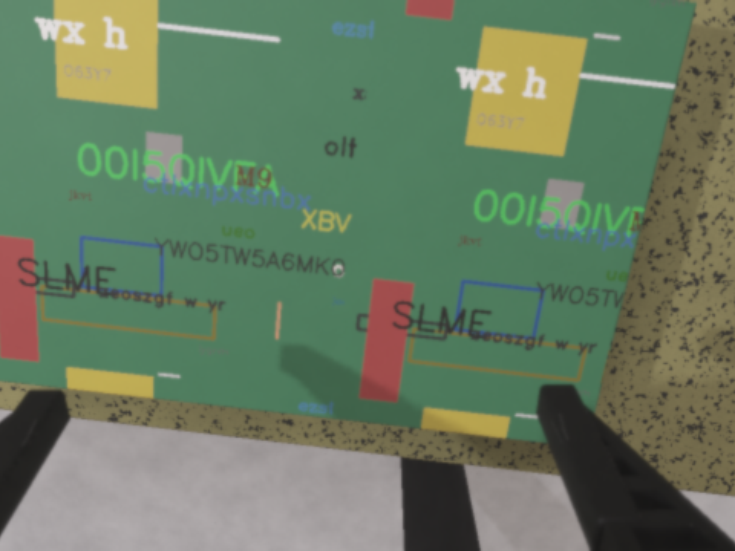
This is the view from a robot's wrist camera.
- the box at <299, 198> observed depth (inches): 7
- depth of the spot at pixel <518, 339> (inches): 7
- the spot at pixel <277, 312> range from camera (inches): 7
